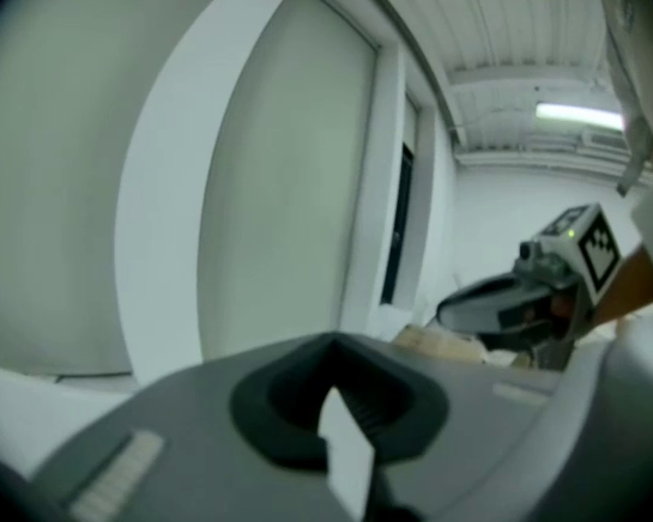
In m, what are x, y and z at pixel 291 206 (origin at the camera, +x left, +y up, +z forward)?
(0.148, 0.230, 0.735)

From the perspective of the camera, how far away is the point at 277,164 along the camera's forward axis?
643mm

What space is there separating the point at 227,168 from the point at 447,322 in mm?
700

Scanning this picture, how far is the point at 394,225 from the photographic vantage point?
1.584 meters

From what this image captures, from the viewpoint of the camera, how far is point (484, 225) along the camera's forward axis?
2133 mm

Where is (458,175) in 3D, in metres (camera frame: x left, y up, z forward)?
(-2.154, 1.360, 2.338)

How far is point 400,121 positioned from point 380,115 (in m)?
0.132

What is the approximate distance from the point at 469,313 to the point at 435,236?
1905 millimetres

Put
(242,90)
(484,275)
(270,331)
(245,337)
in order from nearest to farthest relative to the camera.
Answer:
(242,90) < (245,337) < (270,331) < (484,275)

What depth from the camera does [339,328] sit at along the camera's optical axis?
43.68 inches

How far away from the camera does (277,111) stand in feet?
1.885

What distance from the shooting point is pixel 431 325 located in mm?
2312

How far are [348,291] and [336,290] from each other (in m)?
0.075

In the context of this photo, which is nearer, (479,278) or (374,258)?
(374,258)

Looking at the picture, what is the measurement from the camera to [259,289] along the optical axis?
71.5cm

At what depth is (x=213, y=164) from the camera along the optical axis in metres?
0.495

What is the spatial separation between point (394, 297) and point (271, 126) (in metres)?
1.694

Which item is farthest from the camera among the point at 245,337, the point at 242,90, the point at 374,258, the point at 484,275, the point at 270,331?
the point at 484,275

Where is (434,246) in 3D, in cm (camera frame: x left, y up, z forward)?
(-114.0, 14.3, 173.2)

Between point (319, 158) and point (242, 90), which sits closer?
point (242, 90)

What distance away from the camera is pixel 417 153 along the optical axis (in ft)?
4.910

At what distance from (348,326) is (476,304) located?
1008mm

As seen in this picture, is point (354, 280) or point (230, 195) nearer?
point (230, 195)
